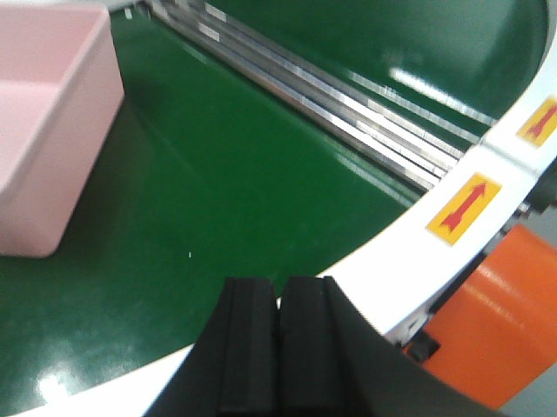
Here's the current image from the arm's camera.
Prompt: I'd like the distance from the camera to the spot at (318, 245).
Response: Looks like 374 mm.

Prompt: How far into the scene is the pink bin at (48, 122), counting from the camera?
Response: It's roughly 331 mm from the lens.

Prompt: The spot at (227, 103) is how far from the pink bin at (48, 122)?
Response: Estimated: 197 mm.

